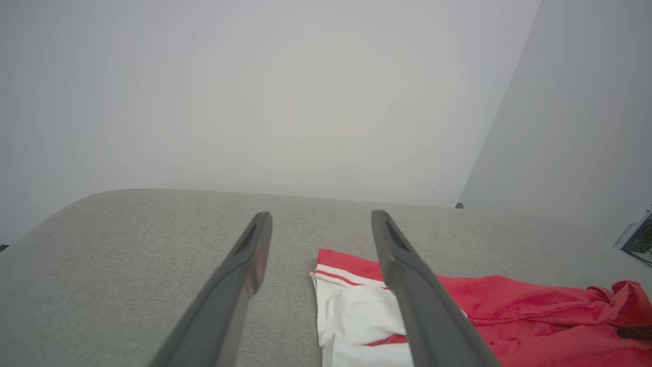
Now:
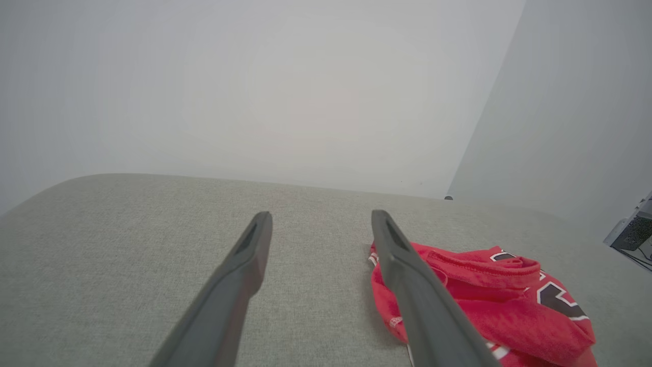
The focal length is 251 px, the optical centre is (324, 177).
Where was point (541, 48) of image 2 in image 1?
[551, 56]
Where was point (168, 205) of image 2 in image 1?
[191, 223]
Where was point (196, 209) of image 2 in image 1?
[219, 227]
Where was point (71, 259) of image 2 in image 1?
[102, 284]
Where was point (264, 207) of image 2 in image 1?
[285, 224]
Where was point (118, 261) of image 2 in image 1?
[150, 285]
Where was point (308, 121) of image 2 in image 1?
[321, 132]
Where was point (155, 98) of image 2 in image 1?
[169, 112]
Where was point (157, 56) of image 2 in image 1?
[172, 71]
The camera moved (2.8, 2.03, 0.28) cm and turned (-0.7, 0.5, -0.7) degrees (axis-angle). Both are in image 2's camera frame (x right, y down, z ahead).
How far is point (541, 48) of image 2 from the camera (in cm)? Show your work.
Match in image 1: (551, 56)
Lens distortion: too large to triangulate
Depth: about 64.9 cm
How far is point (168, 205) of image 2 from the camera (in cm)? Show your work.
Match in image 1: (191, 223)
Lens distortion: small
Corrected for the turn = (191, 223) rotated by (0.7, -0.5, 0.7) degrees = (188, 218)
Disparity in x = 188 - 168 = 20 px
Pixels from centre = 188 - 324 = -136 px
Depth = (focal length * move right - pixels from centre * move ahead) / disparity = (251 * 2.8 - (-136) * 0.28) / 20 = (702.8 - (-38.08)) / 20 = 740.88 / 20 = 37.0 cm
